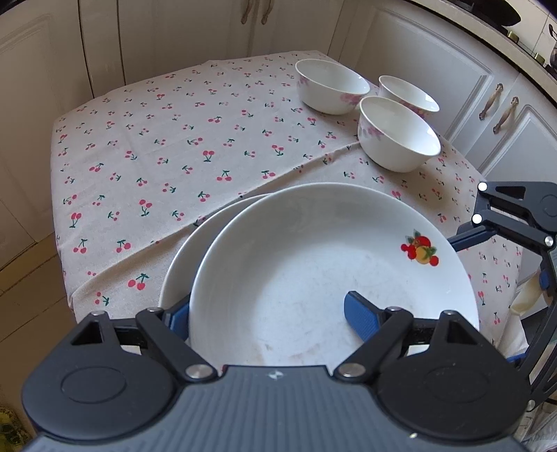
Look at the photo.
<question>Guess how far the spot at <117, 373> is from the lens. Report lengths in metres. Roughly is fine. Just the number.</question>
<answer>0.05</answer>
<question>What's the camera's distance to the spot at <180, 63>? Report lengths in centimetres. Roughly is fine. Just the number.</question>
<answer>54</answer>
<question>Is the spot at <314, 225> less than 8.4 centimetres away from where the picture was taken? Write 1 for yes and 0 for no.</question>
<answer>0</answer>
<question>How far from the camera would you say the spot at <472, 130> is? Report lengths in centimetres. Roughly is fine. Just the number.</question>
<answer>58</answer>
